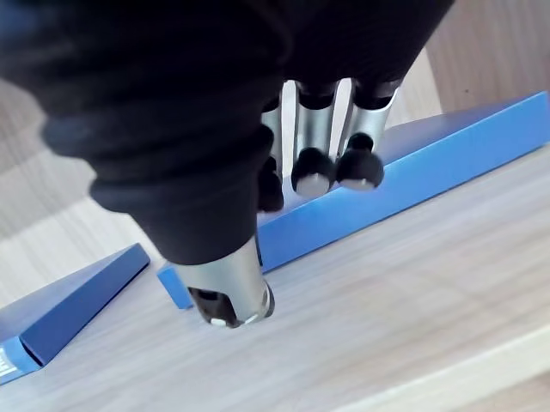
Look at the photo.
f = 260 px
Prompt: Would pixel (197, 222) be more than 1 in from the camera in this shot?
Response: Yes

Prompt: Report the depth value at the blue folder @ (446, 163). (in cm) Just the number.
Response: 18.0

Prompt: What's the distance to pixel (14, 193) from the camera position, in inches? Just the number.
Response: 15.7

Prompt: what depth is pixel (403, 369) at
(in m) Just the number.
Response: 0.074

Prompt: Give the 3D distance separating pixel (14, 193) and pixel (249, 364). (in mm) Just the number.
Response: 494

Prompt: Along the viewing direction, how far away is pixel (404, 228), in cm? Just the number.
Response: 15.5

